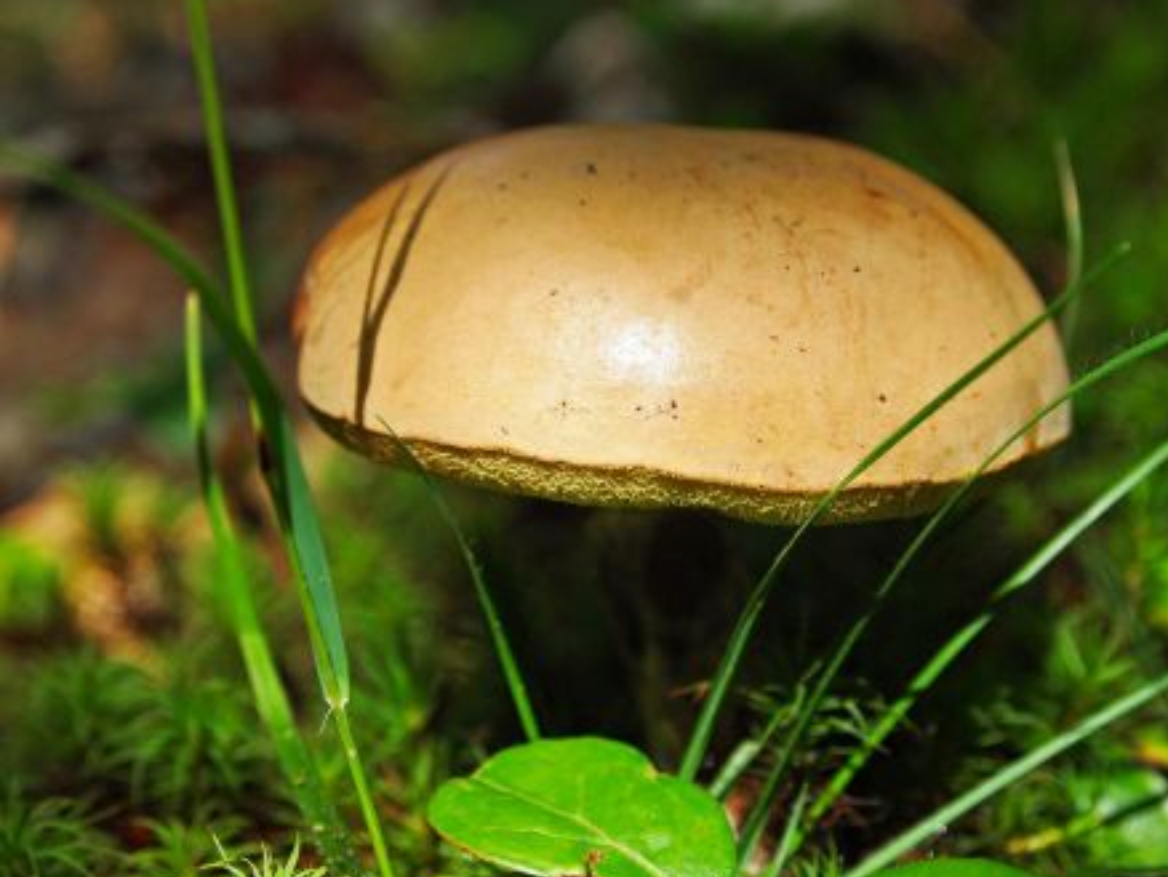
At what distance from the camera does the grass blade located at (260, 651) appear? Roughly 7.6 inches from the viewpoint.
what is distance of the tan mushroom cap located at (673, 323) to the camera 7.5 inches or so.
